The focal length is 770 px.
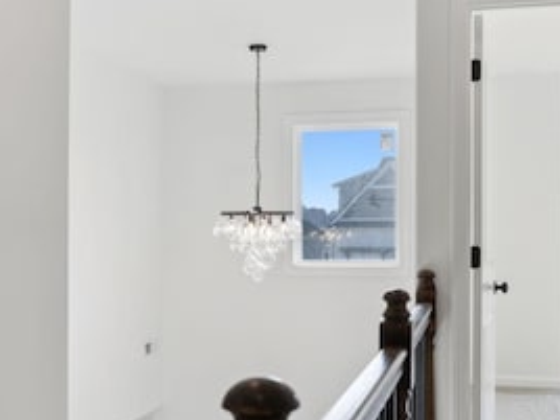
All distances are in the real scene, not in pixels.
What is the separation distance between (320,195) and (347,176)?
0.28m

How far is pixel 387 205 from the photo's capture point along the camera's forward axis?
6.54 metres

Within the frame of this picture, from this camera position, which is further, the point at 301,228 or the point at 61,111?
the point at 301,228

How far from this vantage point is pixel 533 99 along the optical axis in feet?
20.1

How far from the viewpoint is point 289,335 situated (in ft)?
21.4

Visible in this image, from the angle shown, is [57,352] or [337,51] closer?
[57,352]

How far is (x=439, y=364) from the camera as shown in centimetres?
292

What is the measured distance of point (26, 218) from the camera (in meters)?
2.27

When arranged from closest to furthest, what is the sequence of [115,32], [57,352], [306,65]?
1. [57,352]
2. [115,32]
3. [306,65]

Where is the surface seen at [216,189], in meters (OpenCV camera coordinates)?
(-0.56, -0.18, 6.72)

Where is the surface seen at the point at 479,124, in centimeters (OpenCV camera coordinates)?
(80, -34, 308)

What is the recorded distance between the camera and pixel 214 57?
18.6 ft

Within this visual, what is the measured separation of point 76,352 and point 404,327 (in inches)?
152

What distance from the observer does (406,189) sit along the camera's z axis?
6.41 meters

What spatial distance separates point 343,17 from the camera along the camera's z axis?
4614 mm

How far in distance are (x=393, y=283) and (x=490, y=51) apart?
207 centimetres

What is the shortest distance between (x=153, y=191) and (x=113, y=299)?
3.97ft

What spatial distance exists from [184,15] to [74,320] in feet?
7.14

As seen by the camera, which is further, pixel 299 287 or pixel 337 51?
pixel 299 287

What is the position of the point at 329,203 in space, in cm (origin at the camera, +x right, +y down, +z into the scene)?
(42, -5, 664)

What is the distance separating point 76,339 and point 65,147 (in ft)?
9.78

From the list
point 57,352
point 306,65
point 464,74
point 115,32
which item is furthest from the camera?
point 306,65

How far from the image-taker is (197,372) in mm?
6665
